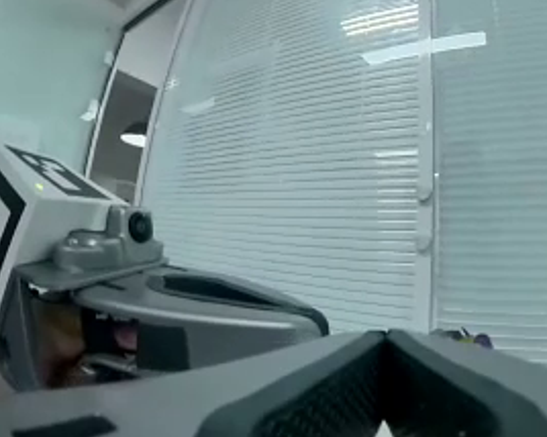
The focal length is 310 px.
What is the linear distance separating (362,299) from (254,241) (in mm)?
339

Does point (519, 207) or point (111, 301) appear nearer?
point (111, 301)

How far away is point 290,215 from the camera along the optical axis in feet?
2.546

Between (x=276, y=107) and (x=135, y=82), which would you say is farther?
(x=135, y=82)

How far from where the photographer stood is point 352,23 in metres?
0.712

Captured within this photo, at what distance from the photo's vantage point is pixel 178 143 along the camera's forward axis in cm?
116.7

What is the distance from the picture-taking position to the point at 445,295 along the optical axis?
51.6cm

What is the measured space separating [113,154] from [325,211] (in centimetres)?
158.5

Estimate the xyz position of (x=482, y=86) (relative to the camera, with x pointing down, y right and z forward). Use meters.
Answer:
(-0.265, 0.407, 0.482)

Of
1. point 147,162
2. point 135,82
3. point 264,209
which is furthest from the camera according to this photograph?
point 135,82

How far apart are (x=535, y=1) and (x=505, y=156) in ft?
1.251

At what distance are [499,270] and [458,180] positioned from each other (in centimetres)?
19.0

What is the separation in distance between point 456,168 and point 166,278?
0.543 m

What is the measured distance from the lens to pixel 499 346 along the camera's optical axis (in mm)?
445

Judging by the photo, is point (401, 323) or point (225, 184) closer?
point (401, 323)

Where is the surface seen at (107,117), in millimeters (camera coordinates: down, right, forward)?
(-594, -1078, 1915)

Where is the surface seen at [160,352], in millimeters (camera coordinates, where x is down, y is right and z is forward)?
(48, -42, 113)

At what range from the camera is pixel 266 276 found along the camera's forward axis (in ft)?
2.663

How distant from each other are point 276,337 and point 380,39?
763 mm

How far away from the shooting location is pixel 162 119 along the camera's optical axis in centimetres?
128.7

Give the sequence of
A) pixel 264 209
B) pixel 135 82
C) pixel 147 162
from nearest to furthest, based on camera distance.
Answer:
pixel 264 209
pixel 147 162
pixel 135 82

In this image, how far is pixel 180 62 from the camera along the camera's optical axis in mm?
1280

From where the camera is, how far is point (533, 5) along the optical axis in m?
0.399
